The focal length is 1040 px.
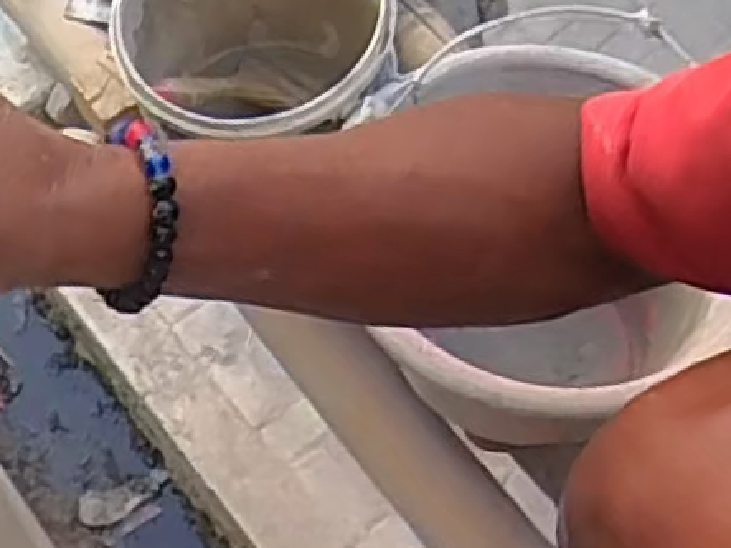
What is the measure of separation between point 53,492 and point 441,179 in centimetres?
216.2

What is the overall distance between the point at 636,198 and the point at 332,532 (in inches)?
72.18

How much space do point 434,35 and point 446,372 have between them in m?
0.417

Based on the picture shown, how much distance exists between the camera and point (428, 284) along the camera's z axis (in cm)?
37.3

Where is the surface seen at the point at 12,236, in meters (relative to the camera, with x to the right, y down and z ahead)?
(-0.095, -0.010, 0.273)

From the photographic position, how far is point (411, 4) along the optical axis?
866 mm

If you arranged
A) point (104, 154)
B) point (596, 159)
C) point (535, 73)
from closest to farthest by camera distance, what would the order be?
point (104, 154) < point (596, 159) < point (535, 73)

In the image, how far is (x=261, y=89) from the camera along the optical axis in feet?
2.392

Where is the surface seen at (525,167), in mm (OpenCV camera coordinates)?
(57, -38, 374)

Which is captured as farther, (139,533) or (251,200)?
(139,533)

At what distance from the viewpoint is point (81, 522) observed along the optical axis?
233.2cm

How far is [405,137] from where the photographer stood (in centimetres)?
36.0

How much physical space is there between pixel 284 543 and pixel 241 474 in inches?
6.12

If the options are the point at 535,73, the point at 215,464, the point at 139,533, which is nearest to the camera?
the point at 535,73

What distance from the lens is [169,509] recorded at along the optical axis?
2370 millimetres

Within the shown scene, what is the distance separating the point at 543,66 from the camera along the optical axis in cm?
65.4

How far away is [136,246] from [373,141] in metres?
0.094

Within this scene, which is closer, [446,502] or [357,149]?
[357,149]

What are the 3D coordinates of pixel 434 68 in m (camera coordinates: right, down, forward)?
(0.042, -0.126, 0.634)

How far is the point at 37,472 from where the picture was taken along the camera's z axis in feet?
7.572

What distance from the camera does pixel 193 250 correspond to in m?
0.315

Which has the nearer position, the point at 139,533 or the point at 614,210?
the point at 614,210

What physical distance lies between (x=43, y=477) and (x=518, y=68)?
1.933 meters
